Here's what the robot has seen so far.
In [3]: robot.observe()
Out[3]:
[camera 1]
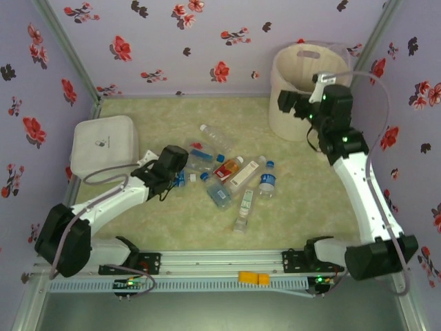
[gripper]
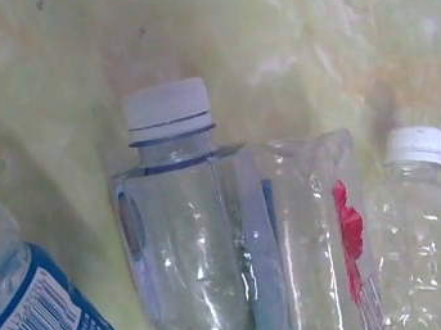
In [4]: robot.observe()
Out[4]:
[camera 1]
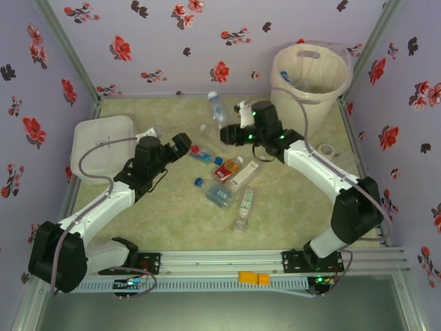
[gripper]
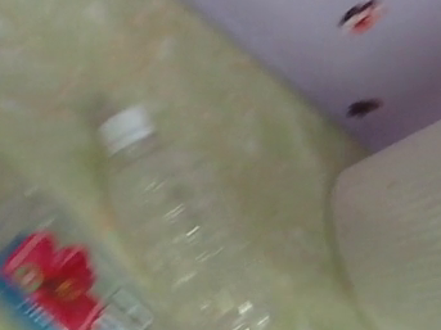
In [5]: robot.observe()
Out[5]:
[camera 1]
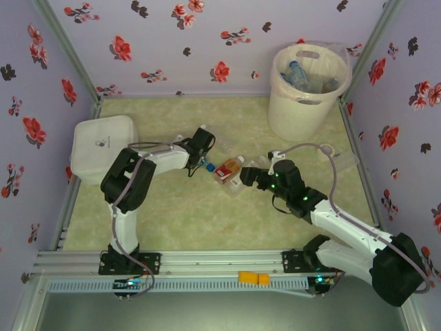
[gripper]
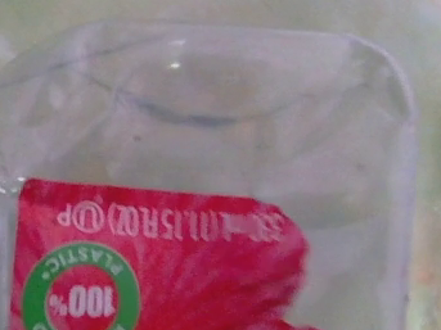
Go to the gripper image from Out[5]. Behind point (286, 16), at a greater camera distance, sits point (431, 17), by 26 millimeters.
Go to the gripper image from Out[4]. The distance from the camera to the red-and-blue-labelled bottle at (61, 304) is 223 millimeters.
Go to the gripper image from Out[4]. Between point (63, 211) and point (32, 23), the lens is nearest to point (63, 211).
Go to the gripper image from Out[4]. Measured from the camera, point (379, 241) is 494 millimeters away.
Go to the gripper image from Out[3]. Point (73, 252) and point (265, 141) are 119 millimeters apart.
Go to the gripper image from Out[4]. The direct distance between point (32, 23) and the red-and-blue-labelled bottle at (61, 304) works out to 209 millimeters.
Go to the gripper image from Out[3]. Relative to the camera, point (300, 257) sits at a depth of 207 millimeters.
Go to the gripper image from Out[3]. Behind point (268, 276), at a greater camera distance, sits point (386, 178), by 114 millimeters.
